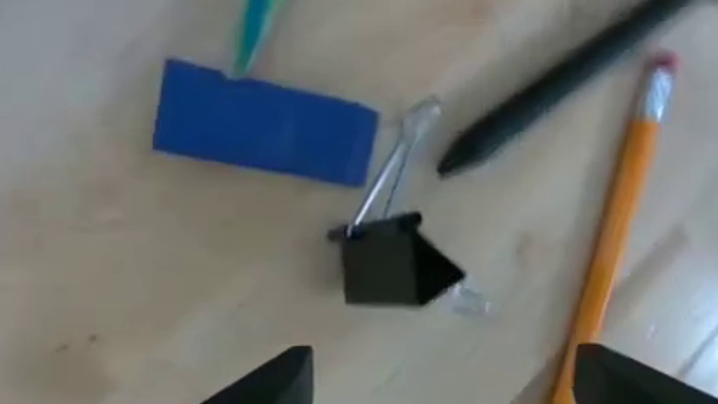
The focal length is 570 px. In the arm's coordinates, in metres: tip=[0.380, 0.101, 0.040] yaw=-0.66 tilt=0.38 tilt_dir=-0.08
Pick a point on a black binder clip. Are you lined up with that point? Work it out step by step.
Black binder clip: pixel (392, 255)
Where the gripper would land: (383, 321)
Gap right in the picture ≈ -0.005 m
Gap up in the picture ≈ 0.021 m
Picture right, in the arm's axes = (cos(yaw), sin(yaw)) = (cos(-0.66), sin(-0.66)) = (0.790, -0.613)
Picture up, in the arm's axes = (-sin(yaw), cos(yaw)) = (0.613, 0.790)
Move = gap right × picture right + gap up × picture up = -0.005 × (0.790, -0.613) + 0.021 × (0.613, 0.790) = (0.009, 0.020) m
Target = tip + move = (0.380, 0.101) + (0.009, 0.020) = (0.389, 0.121) m
Distance to move = √(0.009² + 0.020²) = 0.022 m
Lined up (within 0.02 m)? 0.022 ≥ 0.02, so no
